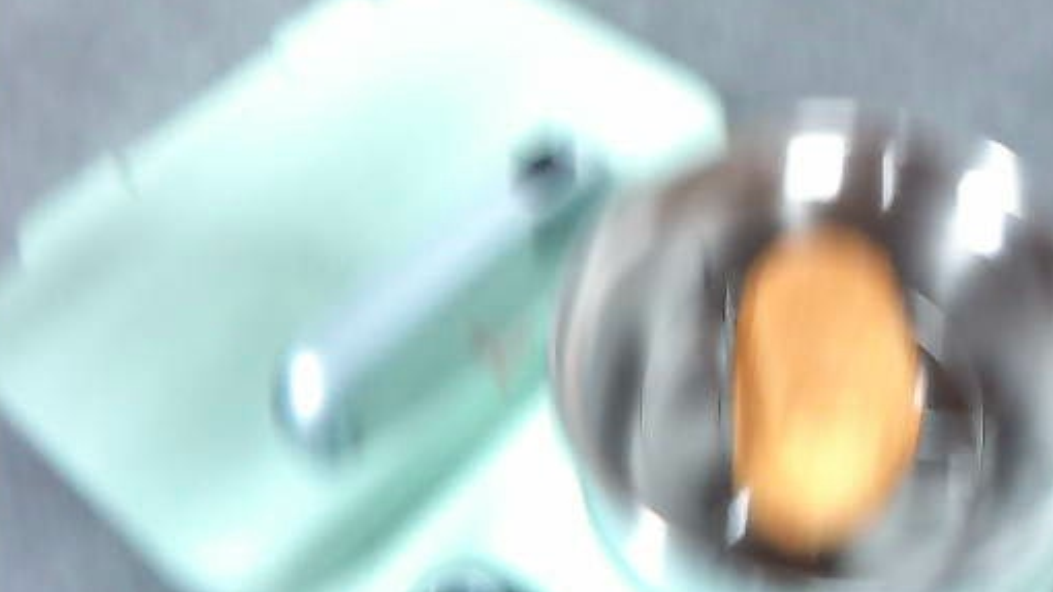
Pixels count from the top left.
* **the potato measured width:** 2.1 inches
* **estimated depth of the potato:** 9.9 inches
